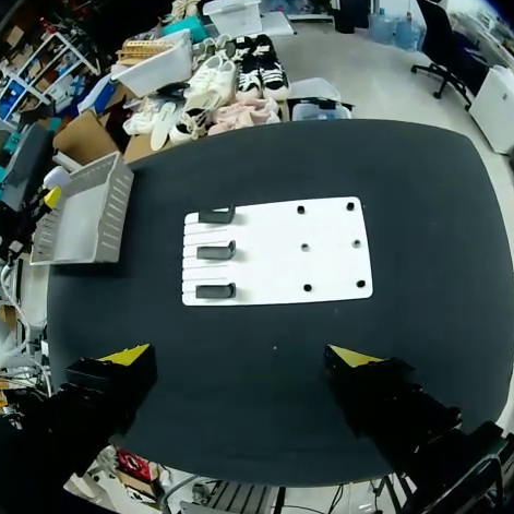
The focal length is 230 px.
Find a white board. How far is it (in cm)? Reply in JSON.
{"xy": [323, 253], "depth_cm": 32.7}
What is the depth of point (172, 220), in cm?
41.7
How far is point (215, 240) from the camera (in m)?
0.376
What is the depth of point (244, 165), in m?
0.399
